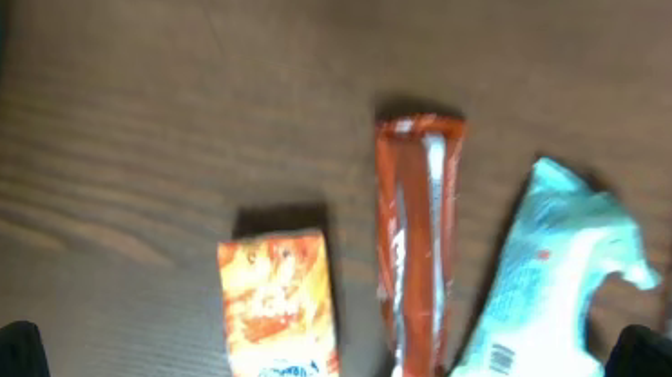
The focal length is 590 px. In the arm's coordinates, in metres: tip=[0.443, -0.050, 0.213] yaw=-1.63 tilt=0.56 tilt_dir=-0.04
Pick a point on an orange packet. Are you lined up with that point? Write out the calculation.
Orange packet: at (274, 265)
Spot straight below the gripper: (322, 259)
Error right in the image ~ -0.023 m
Error up in the image ~ -0.002 m
Image right, in the arm's axes = (cos(yaw), sin(yaw)) = (cos(-1.63), sin(-1.63)) = (-0.059, -0.998)
Image up, in the arm's axes = (-sin(yaw), cos(yaw)) = (0.998, -0.059)
Move = error right * image right + error up * image up = -0.023 * (-0.059, -0.998) + (-0.002) * (0.998, -0.059) = (-0.001, 0.023) m
Target = tip + move = (0.443, -0.050) + (-0.001, 0.023) = (0.442, -0.027) m
Length of the move = sqrt((-0.001)**2 + 0.023**2) = 0.023 m
Lined up (within 0.02 m)? 0.023 >= 0.02, so no
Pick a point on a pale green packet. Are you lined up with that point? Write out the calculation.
Pale green packet: at (528, 365)
Spot straight below the gripper: (322, 259)
Error right in the image ~ 0.097 m
Error up in the image ~ -0.046 m
Image right, in the arm's axes = (cos(yaw), sin(yaw)) = (cos(-1.63), sin(-1.63)) = (-0.059, -0.998)
Image up, in the arm's axes = (-sin(yaw), cos(yaw)) = (0.998, -0.059)
Move = error right * image right + error up * image up = 0.097 * (-0.059, -0.998) + (-0.046) * (0.998, -0.059) = (-0.052, -0.094) m
Target = tip + move = (0.443, -0.050) + (-0.052, -0.094) = (0.391, -0.144) m
Length of the move = sqrt((-0.052)**2 + (-0.094)**2) = 0.107 m
Lined up (within 0.02 m)? 0.107 >= 0.02, so no
